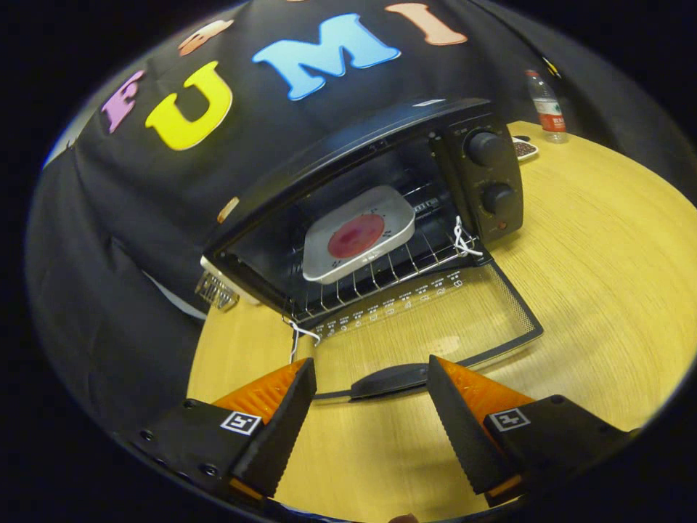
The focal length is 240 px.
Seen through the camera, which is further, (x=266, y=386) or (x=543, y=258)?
(x=543, y=258)

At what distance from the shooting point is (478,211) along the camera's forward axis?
0.668 feet

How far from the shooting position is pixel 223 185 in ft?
2.013

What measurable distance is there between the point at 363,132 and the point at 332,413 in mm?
334

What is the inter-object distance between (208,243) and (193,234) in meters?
0.612

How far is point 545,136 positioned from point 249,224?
611 millimetres

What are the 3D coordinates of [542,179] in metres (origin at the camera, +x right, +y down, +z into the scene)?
(0.301, -0.157, 0.261)

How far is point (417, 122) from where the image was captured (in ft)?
0.484

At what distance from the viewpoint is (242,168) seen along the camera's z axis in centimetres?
59.0

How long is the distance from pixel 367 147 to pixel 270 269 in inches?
8.25

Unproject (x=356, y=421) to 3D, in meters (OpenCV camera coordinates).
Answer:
(0.002, 0.187, 0.191)

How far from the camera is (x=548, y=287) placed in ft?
0.566

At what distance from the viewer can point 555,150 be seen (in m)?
0.278

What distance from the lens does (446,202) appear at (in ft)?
0.747

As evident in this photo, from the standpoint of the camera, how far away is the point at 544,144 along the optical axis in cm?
30.7

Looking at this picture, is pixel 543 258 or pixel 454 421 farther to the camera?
pixel 543 258

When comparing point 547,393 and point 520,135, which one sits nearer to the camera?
point 547,393
